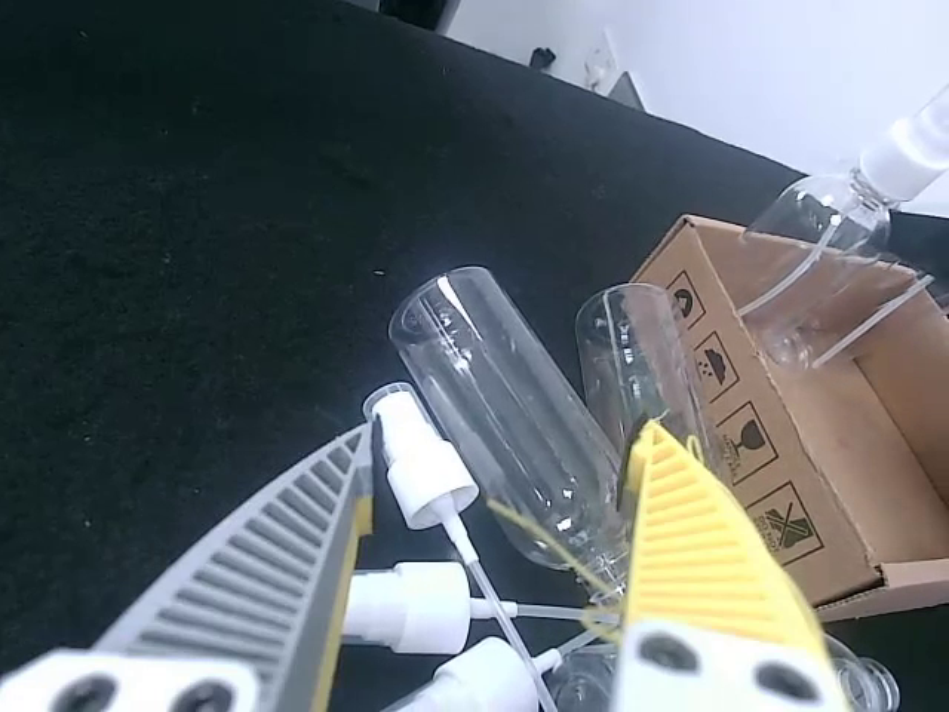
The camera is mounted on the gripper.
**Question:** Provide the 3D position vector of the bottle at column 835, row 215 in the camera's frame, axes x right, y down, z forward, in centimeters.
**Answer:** (13.9, -4.8, 24.9)

